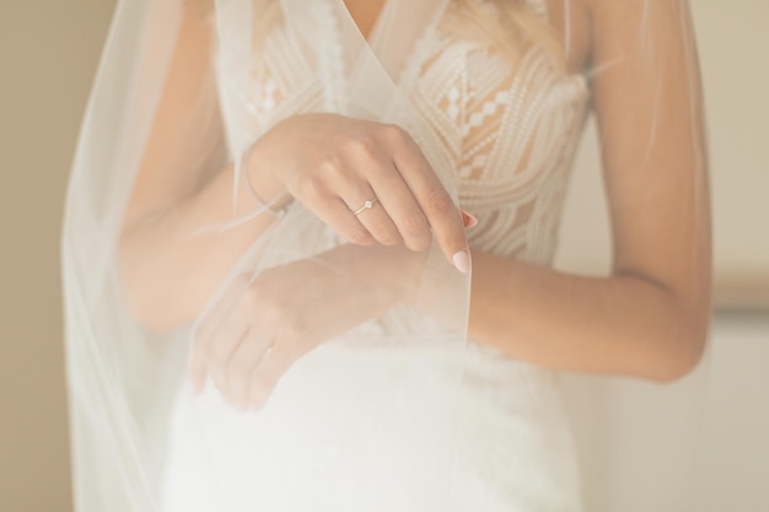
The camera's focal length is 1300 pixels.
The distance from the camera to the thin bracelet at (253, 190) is 94.0 centimeters.
